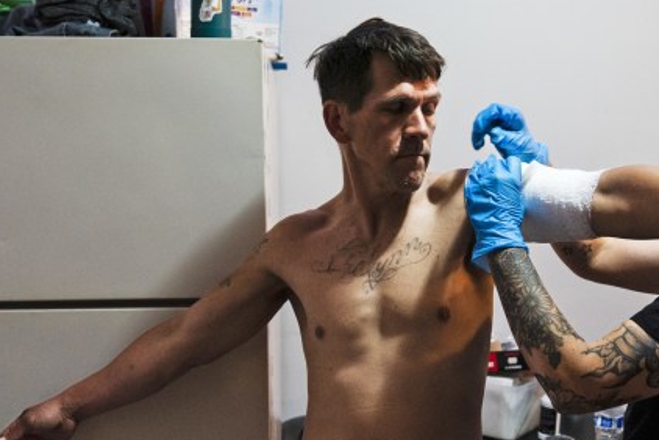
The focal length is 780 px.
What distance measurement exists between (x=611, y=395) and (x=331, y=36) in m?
1.47

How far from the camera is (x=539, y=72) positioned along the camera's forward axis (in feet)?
8.05

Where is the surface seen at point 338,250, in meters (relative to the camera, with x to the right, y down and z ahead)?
(0.02, 0.06, 1.56)

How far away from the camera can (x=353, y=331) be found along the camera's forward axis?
1.49m

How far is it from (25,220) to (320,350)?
637mm

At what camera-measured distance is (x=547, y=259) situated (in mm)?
2493

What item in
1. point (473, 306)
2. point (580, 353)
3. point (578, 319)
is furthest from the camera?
point (578, 319)

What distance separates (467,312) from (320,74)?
0.55 m

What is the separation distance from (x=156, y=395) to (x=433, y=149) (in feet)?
4.00

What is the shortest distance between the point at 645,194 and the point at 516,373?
1.15 metres

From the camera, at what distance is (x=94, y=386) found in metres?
1.55

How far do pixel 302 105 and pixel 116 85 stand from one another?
93cm

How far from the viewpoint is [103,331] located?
158 cm

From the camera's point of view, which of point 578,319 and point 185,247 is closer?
point 185,247

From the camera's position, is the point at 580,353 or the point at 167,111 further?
the point at 167,111

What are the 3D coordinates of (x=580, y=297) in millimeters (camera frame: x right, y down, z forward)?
(828, 256, 2543)

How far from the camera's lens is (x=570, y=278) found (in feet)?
8.30

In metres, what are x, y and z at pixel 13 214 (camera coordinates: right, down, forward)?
(-0.62, -0.01, 1.56)

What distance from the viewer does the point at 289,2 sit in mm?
2360

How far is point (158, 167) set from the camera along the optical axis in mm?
1554

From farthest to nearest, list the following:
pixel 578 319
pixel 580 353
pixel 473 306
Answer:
pixel 578 319
pixel 473 306
pixel 580 353

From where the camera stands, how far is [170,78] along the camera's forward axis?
5.01ft
